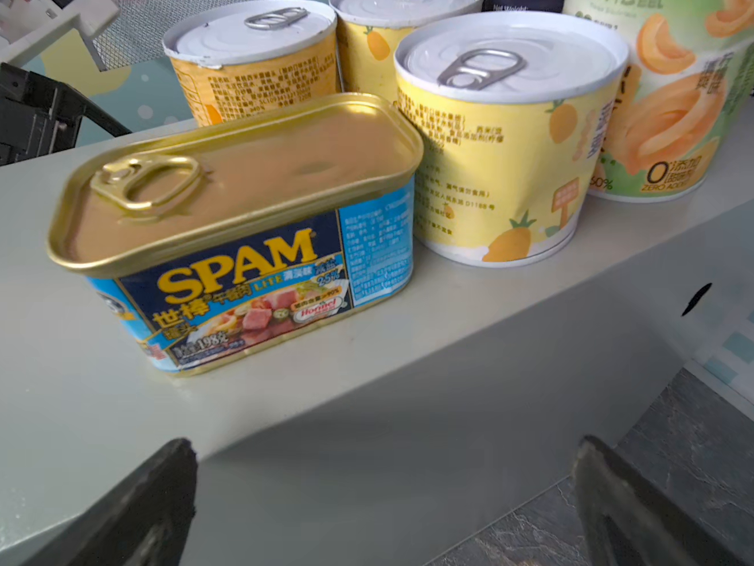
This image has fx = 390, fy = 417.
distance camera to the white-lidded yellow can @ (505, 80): 0.12 metres
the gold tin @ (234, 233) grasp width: 0.08 metres
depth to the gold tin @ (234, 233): 0.10 metres
